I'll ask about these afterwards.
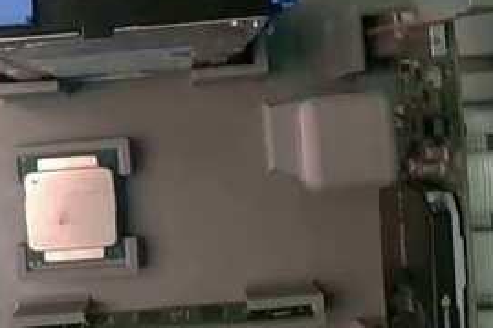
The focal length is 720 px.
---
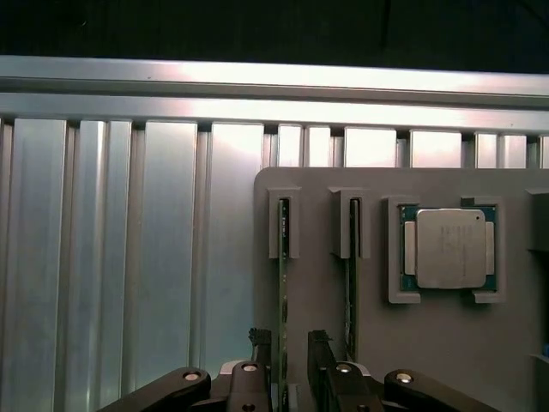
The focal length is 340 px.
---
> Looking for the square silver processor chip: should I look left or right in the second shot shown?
Right
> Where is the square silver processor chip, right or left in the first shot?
Left
